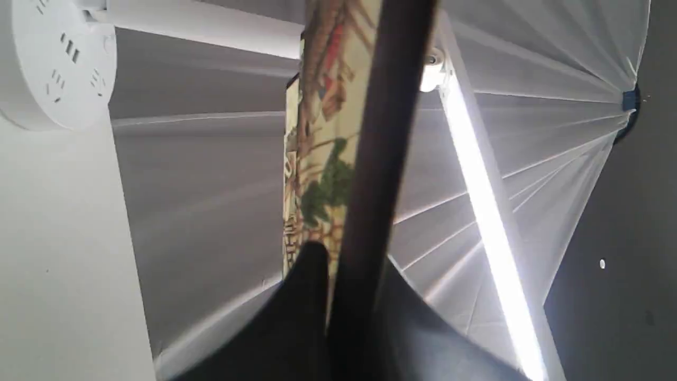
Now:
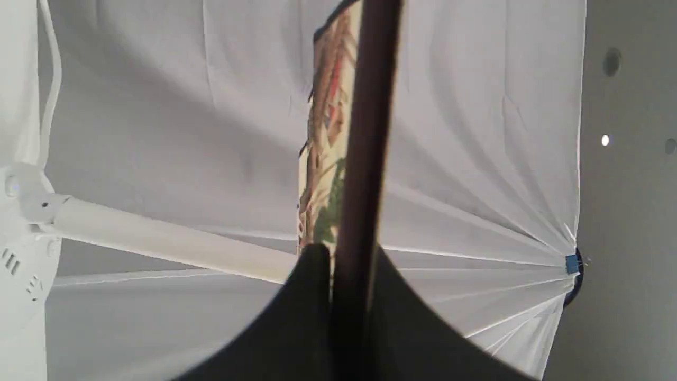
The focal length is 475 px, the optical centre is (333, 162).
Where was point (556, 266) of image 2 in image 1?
[611, 103]
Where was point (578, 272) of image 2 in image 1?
[635, 109]
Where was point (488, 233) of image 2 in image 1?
[542, 69]
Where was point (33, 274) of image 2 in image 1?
[94, 67]
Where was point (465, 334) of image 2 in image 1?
[509, 172]
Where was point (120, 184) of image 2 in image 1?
hidden
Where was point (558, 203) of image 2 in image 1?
[623, 34]
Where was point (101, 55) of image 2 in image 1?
out of view
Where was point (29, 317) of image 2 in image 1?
[97, 111]
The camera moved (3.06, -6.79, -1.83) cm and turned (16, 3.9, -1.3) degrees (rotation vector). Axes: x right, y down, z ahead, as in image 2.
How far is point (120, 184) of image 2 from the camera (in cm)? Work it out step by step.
In image 1: hidden, so can't triangulate
Depth by eye ≈ 115.4 cm
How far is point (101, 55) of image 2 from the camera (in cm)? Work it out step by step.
In image 1: out of view, so can't triangulate
Depth by eye ≈ 114.2 cm
